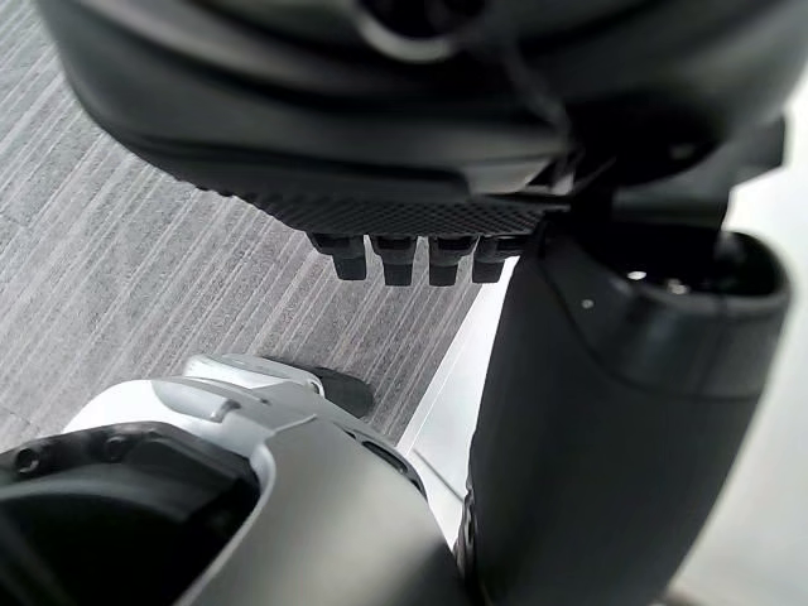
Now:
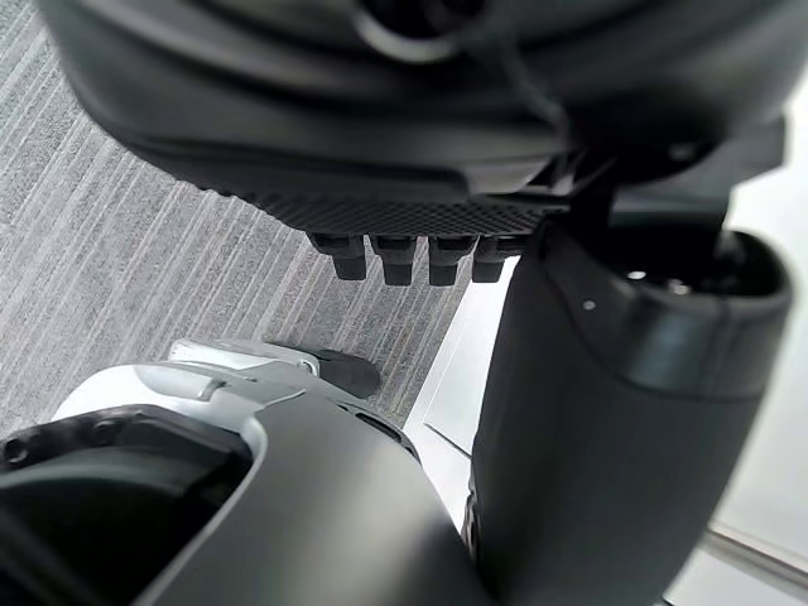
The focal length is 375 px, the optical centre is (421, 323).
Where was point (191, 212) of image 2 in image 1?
[201, 226]
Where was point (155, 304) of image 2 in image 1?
[157, 312]
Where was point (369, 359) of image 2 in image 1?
[363, 379]
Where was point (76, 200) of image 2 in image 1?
[93, 208]
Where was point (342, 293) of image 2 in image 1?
[341, 312]
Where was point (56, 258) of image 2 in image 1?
[67, 262]
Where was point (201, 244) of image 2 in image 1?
[207, 256]
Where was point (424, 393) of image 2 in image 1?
[417, 418]
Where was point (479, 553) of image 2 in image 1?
on the gripper
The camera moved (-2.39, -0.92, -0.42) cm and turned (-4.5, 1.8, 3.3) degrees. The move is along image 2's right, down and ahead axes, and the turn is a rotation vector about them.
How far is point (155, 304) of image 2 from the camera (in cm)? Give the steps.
In image 1: (157, 312)
Lens distortion: small
Corrected for the turn = (157, 312) rotated by (4.5, -1.8, -3.3) degrees = (137, 298)
Parallax in x = 137 - 155 = -18 px
Pixels from centre = 137 - 421 = -284 px
Depth = (focal length * move right - pixels from centre * move ahead) / parallax = (375 * (-2.39) - (-284) * (-0.42)) / (-18) = (-896.25 - 119.28) / (-18) = -1015.53 / (-18) = 56.4 cm
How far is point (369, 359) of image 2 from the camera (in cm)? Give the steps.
In image 1: (363, 379)
Lens distortion: small
Corrected for the turn = (363, 379) rotated by (4.5, -1.8, -3.3) degrees = (354, 353)
Parallax in x = 354 - 369 = -15 px
Pixels from centre = 354 - 421 = -67 px
Depth = (focal length * move right - pixels from centre * move ahead) / parallax = (375 * (-2.39) - (-67) * (-0.42)) / (-15) = (-896.25 - 28.14) / (-15) = -924.39 / (-15) = 61.6 cm
